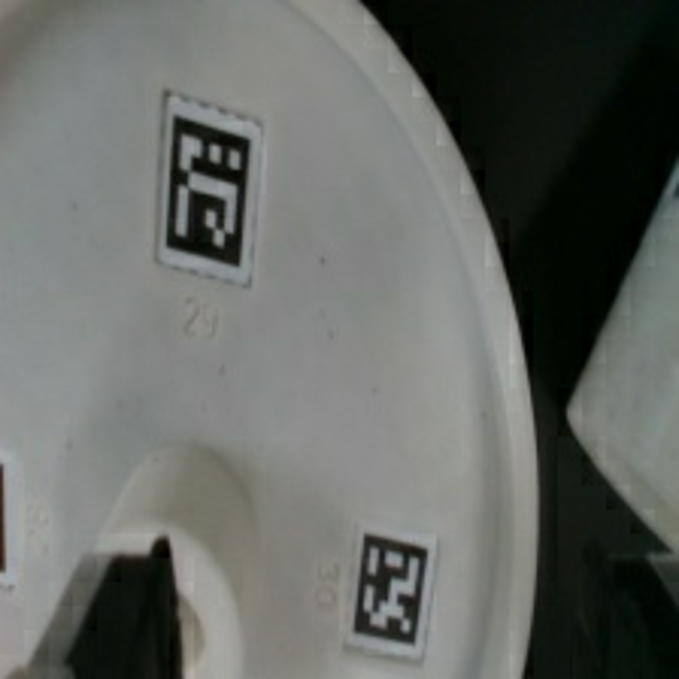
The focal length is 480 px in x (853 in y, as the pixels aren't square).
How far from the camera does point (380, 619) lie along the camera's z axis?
15.2cm

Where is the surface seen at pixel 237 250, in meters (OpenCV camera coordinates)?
(-0.029, -0.013, 0.131)

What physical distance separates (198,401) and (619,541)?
0.14 m

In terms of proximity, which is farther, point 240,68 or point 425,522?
point 425,522

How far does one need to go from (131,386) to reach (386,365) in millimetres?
72

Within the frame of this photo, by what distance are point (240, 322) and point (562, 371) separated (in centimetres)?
9.6

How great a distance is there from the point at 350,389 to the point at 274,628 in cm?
5.0

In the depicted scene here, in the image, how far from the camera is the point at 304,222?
13.1 cm

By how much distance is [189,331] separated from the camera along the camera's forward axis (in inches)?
5.27

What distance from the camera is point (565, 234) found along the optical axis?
0.14 metres

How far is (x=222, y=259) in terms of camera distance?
13.1cm

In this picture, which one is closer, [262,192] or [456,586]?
[262,192]

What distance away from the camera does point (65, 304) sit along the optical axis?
0.427ft

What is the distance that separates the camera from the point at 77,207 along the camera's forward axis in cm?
12.6

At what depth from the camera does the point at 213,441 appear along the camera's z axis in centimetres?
14.0

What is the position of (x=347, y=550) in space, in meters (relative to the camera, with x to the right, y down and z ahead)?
(0.001, 0.038, 0.148)

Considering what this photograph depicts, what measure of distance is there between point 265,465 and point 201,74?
0.06 meters

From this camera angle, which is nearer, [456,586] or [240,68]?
[240,68]

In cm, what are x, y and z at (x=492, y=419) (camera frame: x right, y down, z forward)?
(4.2, 1.4, 13.5)

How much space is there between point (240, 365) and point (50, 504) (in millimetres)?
60

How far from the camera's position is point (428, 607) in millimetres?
151
